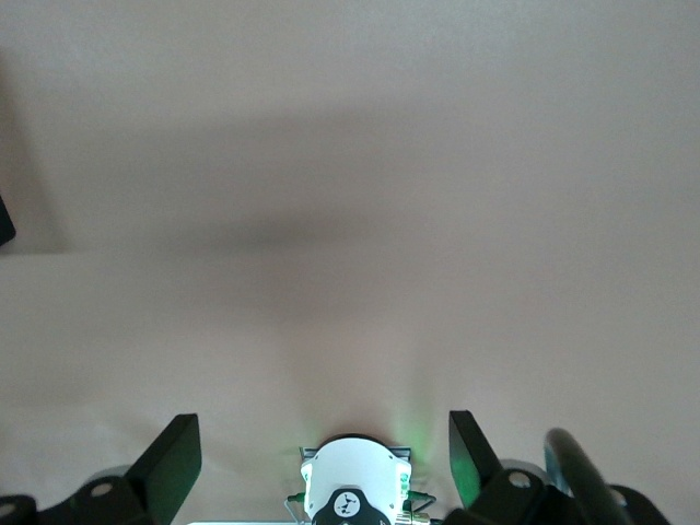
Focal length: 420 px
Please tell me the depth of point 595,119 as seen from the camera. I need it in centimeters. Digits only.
46.4
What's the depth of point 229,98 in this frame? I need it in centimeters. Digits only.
48.0
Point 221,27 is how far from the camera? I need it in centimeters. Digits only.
44.8
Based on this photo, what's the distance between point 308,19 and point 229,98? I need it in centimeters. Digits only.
12.4
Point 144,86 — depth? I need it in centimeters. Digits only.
48.0
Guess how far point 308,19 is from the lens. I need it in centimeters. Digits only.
43.9
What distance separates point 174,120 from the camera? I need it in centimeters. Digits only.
49.4
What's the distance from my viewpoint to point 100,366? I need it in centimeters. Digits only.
67.5
